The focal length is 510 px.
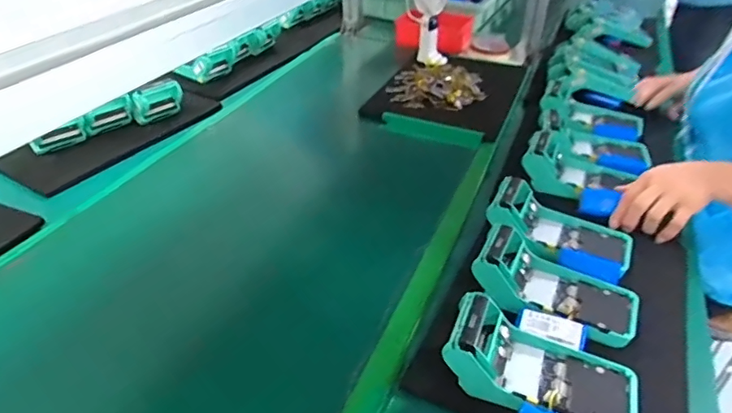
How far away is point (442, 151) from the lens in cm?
85.2

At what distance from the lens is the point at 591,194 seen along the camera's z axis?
0.71 meters

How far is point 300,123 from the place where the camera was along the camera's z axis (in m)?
1.12

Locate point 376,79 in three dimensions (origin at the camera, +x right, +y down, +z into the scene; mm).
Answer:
(29, -352, 1407)

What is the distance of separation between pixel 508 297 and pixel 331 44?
2.806 ft

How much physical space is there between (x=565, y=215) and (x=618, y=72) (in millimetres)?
579

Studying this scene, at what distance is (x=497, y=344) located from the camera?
480mm

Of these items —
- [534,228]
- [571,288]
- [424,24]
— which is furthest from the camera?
[424,24]

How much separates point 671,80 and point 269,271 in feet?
2.69

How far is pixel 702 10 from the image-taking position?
2.11 metres

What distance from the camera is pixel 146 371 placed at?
2.693 ft

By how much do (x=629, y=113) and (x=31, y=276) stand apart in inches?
41.35

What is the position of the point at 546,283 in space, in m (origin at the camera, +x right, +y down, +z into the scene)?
(0.209, 0.089, 0.580)

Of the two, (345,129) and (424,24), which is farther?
(345,129)

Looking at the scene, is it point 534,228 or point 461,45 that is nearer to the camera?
point 534,228

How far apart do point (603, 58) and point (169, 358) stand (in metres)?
1.07

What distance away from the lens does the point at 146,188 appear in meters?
0.83

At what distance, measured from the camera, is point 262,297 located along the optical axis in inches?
32.71

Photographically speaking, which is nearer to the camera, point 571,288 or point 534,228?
point 571,288

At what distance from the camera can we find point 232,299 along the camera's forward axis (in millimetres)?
838

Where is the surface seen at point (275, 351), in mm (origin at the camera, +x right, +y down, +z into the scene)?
(-147, 237, 828)

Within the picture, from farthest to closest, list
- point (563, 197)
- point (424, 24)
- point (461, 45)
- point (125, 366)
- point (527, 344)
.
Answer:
point (461, 45), point (424, 24), point (125, 366), point (563, 197), point (527, 344)

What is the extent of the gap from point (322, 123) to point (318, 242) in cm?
46.1
